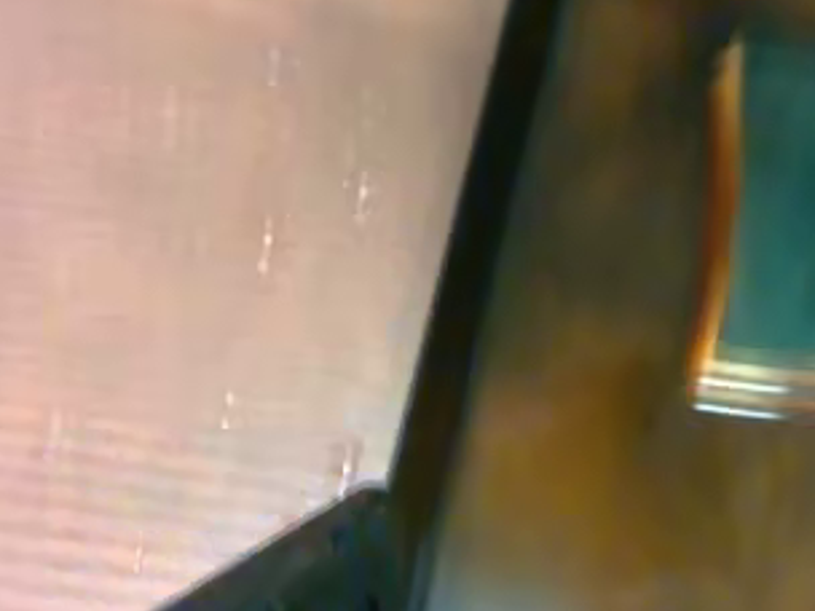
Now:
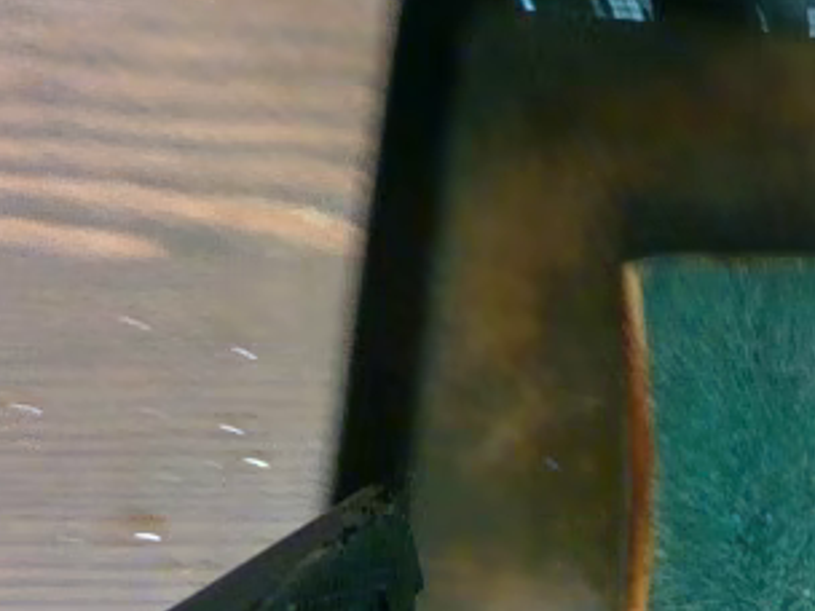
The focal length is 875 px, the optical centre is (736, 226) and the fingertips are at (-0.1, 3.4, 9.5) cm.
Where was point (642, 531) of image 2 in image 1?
[720, 265]
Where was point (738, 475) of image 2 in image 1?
[809, 226]
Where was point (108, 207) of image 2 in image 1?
out of view
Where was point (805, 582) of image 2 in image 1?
out of view
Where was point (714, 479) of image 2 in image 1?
[788, 227]
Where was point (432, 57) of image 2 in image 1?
out of view
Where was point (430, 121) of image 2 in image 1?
out of view
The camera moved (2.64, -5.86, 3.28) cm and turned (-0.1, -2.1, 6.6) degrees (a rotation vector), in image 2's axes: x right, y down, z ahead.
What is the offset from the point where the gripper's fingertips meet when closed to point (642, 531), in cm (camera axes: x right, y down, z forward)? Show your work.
Match in image 1: (720, 265)
Lens distortion: small
Corrected for the turn = (720, 265) rotated by (0.1, 2.1, -6.6) degrees = (757, 263)
Parallax in y = 263 - 531 = -268 px
Pixels from centre = 263 - 226 = 37 px
Depth = (focal length * move down - pixels from centre * move ahead) / parallax = (875 * (-5.86) - 37 * 3.28) / (-268) = (-5127.5 - 121.36) / (-268) = -5248.86 / (-268) = 19.6 cm
Right of the camera = (x - centre x) * depth / focal length = (642 - 736) * 19.6 / 875 = -2.1 cm
Down from the camera = (y - centre y) * depth / focal length = (531 - 226) * 19.6 / 875 = 6.8 cm
Offset = (right, down, depth) - fingertips = (-2.1, 6.8, 19.6) - (-0.1, 3.4, 9.5) = (-2.0, 3.4, 10.1) cm
Between the fingers? no
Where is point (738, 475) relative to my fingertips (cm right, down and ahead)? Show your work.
Match in image 1: (809, 226)
Lens distortion: small
Corrected for the turn = (809, 226) rotated by (0.1, 2.1, -6.6) degrees = (841, 214)
Parallax in y = 214 - 475 = -261 px
Pixels from centre = 214 - 226 = -12 px
Depth = (focal length * move down - pixels from centre * move ahead) / parallax = (875 * (-5.86) - (-12) * 3.28) / (-261) = (-5127.5 - (-39.36)) / (-261) = -5088.14 / (-261) = 19.5 cm
Right of the camera = (x - centre x) * depth / focal length = (738 - 736) * 19.5 / 875 = 0.0 cm
Down from the camera = (y - centre y) * depth / focal length = (475 - 226) * 19.5 / 875 = 5.5 cm
Offset = (right, down, depth) - fingertips = (0.0, 5.5, 19.5) - (-0.1, 3.4, 9.5) = (0.1, 2.1, 10.0) cm
Between the fingers? no
